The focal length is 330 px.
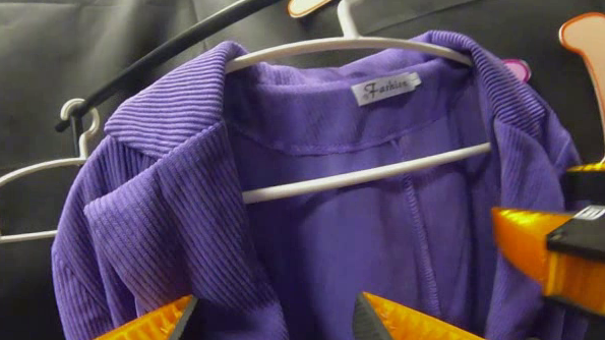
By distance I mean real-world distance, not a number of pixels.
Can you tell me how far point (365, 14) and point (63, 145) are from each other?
59.1cm

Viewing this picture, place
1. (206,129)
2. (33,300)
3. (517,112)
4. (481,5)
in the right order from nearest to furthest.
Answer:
(206,129)
(517,112)
(33,300)
(481,5)

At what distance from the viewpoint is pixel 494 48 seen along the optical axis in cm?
44.1

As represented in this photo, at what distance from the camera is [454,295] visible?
203 mm

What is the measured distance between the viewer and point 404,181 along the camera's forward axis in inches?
7.97

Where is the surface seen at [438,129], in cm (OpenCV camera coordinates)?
(9.5, -3.0, 20.9)

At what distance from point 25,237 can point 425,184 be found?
378 millimetres

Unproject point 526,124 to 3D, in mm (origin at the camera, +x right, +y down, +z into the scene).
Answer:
(148, -30, 175)

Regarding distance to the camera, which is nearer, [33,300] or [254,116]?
[254,116]

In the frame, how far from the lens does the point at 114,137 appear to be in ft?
0.47

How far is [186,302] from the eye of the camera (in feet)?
0.41

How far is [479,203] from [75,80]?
0.62 m

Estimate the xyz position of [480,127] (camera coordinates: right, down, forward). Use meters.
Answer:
(0.126, -0.031, 0.203)

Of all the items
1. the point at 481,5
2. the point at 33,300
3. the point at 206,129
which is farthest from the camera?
the point at 481,5

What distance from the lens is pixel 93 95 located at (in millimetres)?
313

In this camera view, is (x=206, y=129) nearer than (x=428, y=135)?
Yes

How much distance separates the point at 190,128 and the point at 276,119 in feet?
0.21

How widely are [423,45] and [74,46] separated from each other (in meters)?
0.60

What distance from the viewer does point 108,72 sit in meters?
0.51

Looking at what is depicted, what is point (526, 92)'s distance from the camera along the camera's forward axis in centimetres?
18.1

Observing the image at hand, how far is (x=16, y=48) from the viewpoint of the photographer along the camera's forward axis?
36.6 cm

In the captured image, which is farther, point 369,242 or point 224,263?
point 369,242
